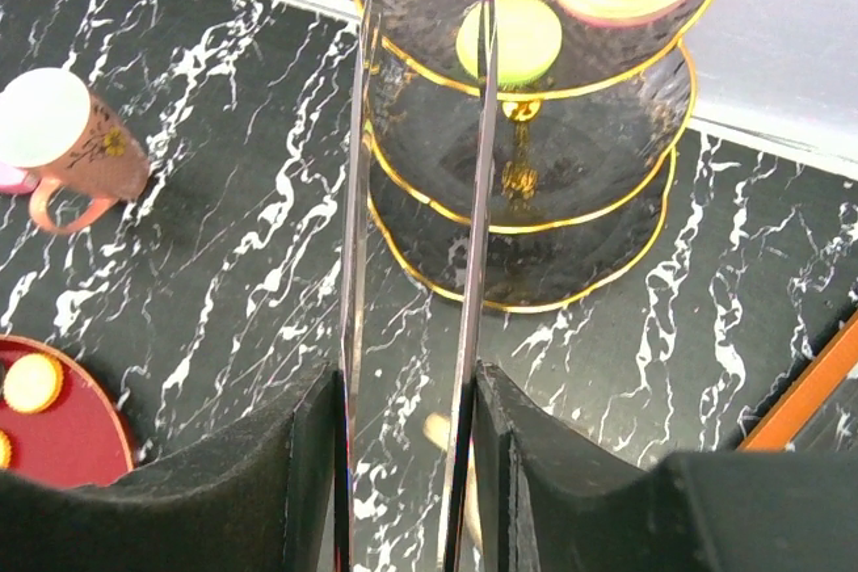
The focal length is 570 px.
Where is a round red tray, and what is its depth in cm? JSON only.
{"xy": [71, 448], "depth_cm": 46.3}
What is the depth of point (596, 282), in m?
0.432
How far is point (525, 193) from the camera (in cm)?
33.3
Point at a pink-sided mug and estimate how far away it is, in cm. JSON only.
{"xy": [55, 133], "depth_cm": 41.9}
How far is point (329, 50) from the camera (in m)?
0.528
